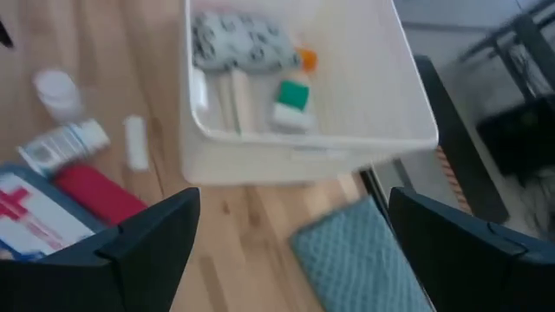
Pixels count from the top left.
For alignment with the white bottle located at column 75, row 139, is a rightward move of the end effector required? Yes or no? No
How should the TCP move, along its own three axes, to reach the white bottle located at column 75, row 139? 25.5 cm to the left; 4.6 cm down; 22.9 cm forward
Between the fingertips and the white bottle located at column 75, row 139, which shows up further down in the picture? The fingertips
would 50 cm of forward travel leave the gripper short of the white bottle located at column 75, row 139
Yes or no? No
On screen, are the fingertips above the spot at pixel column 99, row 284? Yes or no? Yes
